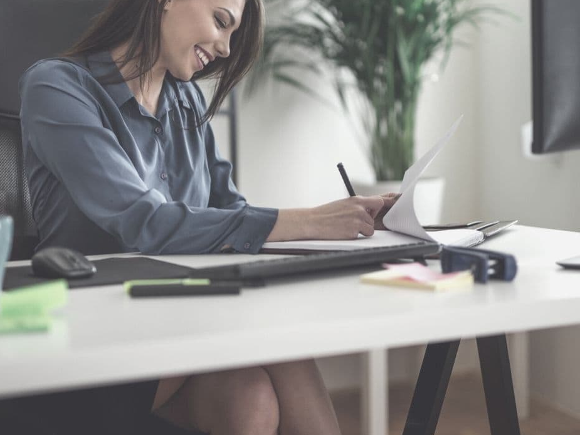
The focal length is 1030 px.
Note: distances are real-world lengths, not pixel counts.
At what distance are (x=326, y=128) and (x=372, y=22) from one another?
1.63 ft

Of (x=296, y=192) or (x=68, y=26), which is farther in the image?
(x=296, y=192)

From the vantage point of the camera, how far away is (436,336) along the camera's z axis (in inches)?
39.1

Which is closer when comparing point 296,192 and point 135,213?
point 135,213

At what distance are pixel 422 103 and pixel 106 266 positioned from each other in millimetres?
2320

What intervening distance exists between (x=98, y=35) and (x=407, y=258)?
0.73m

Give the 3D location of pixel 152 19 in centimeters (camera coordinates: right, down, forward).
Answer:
(-23, -33, 173)

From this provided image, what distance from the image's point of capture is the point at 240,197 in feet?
6.31

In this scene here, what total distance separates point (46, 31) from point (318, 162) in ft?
5.47

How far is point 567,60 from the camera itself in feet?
4.14

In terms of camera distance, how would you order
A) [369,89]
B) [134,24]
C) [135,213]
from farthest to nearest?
[369,89] > [134,24] > [135,213]

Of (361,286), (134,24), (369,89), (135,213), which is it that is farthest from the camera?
(369,89)

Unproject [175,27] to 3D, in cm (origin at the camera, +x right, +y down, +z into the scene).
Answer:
(-20, -33, 175)

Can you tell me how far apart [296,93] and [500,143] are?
0.71m

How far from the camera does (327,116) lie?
11.1ft

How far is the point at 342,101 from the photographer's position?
10.5 ft

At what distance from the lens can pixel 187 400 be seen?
4.57ft

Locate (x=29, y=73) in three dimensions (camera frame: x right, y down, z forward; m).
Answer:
(-0.40, -0.22, 1.58)

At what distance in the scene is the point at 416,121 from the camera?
3.35m

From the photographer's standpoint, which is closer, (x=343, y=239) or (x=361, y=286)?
(x=361, y=286)

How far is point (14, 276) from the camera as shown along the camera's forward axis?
4.17ft

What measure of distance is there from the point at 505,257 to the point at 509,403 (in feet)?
1.32

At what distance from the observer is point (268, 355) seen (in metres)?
0.92
